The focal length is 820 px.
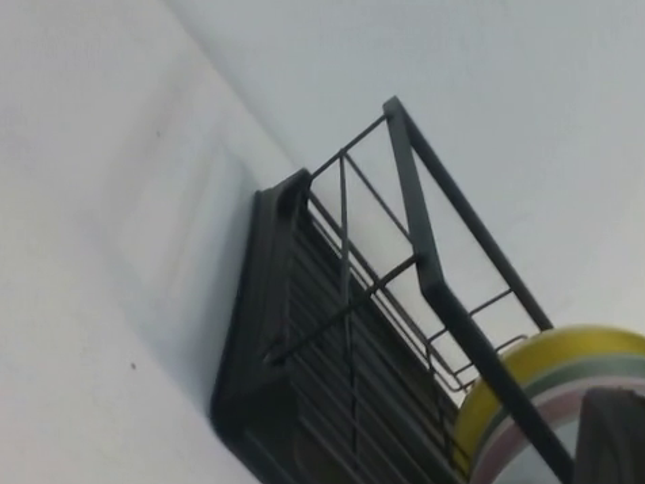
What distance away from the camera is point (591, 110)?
29.91 inches

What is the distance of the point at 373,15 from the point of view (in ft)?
2.44

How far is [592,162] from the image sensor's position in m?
0.78

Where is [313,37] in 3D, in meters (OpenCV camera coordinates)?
(-0.008, -0.184, 0.752)

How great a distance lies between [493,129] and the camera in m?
0.77

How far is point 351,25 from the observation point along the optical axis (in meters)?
0.75

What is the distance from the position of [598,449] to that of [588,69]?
2.292 feet

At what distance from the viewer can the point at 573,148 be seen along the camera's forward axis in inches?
30.45

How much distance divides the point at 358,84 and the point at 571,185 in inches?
8.83

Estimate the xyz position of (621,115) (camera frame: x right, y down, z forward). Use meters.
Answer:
(0.274, -0.116, 0.760)

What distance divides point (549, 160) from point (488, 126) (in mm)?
67

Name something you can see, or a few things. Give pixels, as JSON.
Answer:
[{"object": "rack", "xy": [315, 349]}]

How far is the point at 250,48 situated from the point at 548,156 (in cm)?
29.4

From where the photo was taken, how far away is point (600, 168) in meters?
0.78

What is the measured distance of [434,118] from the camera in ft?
2.53
